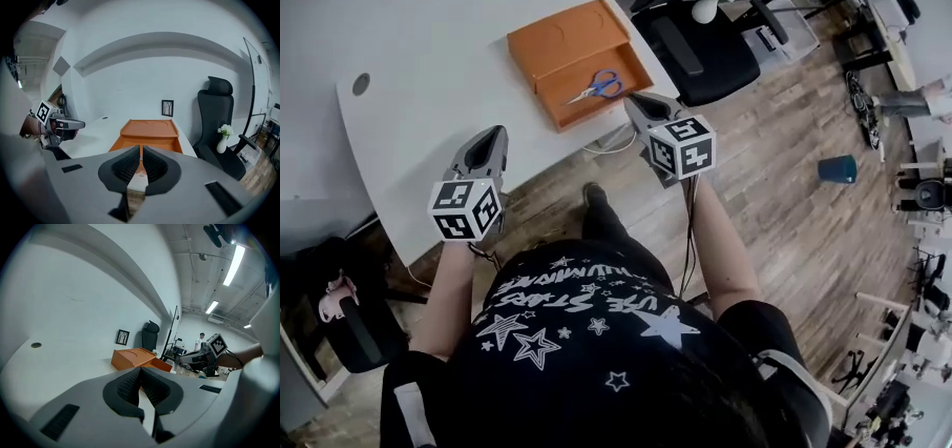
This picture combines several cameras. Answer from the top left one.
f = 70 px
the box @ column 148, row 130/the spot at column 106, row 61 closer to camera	box @ column 148, row 130
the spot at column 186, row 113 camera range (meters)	0.643
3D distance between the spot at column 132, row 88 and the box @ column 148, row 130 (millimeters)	499
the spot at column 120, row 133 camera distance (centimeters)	28.4
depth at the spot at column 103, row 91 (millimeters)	720
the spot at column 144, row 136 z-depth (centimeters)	27.0
